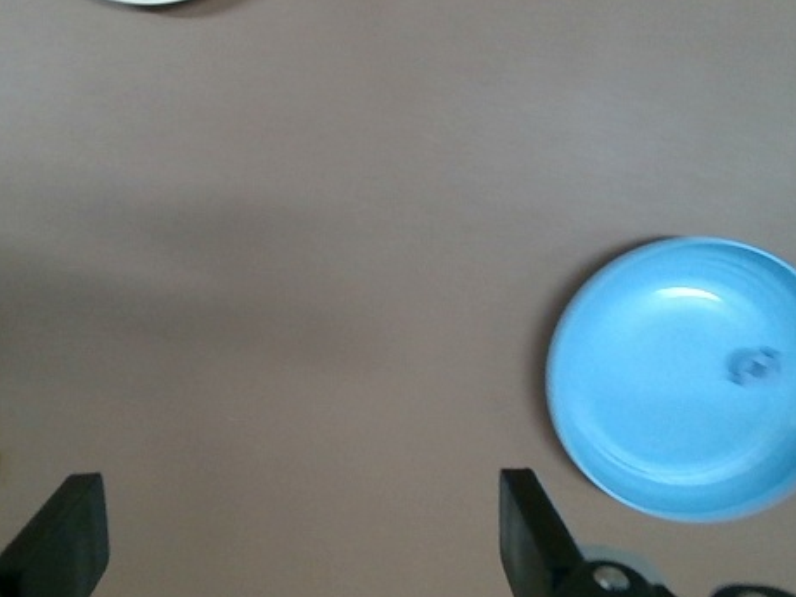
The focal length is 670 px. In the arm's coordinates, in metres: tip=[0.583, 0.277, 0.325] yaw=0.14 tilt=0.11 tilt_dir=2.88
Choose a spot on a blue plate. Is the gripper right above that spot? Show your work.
Blue plate: pixel (698, 376)
Where the gripper would land: (375, 285)
Offset right in the picture ≈ 0.228 m
Offset up in the picture ≈ -0.064 m
Picture right, in the arm's axes = (cos(yaw), sin(yaw)) = (cos(0.14), sin(0.14)) = (0.990, 0.140)
Picture up, in the arm's axes = (-sin(yaw), cos(yaw)) = (-0.140, 0.990)
Move = offset right * picture right + offset up * picture up = 0.228 * (0.990, 0.140) + (-0.064) * (-0.140, 0.990) = (0.235, -0.031) m
Target = tip + move = (0.583, 0.277) + (0.235, -0.031) = (0.818, 0.246) m
Length of the move = sqrt(0.235^2 + (-0.031)^2) = 0.237 m
Lined up (within 0.02 m)? 0.237 >= 0.02, so no
